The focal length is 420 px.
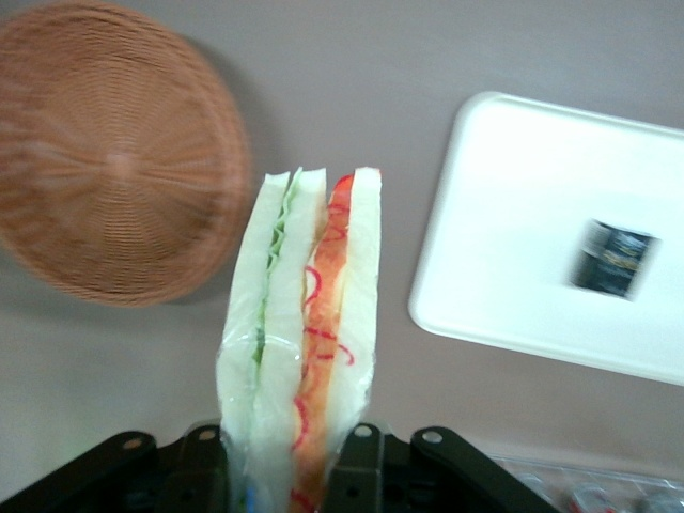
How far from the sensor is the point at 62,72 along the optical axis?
1.366 ft

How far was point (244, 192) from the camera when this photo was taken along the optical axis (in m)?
0.408

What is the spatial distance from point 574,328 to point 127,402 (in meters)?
0.577

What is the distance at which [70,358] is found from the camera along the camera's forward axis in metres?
0.541

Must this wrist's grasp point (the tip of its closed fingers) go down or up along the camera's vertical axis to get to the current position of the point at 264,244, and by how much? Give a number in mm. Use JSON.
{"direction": "up", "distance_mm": 59}

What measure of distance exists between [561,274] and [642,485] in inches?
12.67

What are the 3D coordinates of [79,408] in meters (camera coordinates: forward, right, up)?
(0.564, -0.363, -0.201)

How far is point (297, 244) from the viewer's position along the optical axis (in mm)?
141

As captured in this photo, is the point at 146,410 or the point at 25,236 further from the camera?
the point at 146,410

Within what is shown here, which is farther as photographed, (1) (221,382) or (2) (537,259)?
(2) (537,259)

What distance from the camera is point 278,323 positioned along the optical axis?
0.122m

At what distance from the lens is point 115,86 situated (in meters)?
0.420

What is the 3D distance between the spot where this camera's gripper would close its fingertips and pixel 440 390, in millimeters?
396

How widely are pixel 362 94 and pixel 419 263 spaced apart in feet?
0.628

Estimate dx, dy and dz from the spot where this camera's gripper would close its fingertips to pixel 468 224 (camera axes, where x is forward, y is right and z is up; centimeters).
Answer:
(29.0, 14.8, 9.3)

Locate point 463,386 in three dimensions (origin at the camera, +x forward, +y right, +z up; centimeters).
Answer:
(51.6, 14.8, -15.5)

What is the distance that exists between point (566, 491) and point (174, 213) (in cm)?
60.5

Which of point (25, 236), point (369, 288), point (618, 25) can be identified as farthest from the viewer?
point (25, 236)

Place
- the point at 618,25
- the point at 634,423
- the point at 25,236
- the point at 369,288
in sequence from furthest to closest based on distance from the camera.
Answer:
the point at 634,423, the point at 25,236, the point at 618,25, the point at 369,288

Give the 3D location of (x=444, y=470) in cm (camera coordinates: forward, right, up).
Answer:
(10.2, 2.5, -5.2)

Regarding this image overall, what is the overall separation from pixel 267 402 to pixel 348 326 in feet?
0.104

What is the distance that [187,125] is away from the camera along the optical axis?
1.402ft

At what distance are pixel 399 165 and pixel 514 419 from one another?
353mm

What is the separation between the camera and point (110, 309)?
0.515 m

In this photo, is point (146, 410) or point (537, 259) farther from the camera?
point (146, 410)

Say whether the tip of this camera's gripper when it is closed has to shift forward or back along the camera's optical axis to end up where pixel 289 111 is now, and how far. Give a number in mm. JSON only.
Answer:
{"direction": "forward", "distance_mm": 268}

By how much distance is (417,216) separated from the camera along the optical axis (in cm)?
45.6
